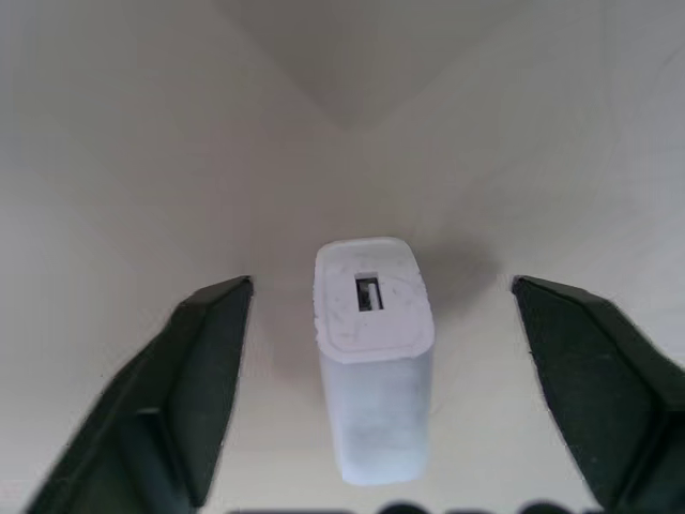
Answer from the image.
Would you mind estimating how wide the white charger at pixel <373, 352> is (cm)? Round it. 2 cm
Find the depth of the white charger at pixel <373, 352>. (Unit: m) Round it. The camera is 0.08 m from the white charger at pixel <373, 352>.
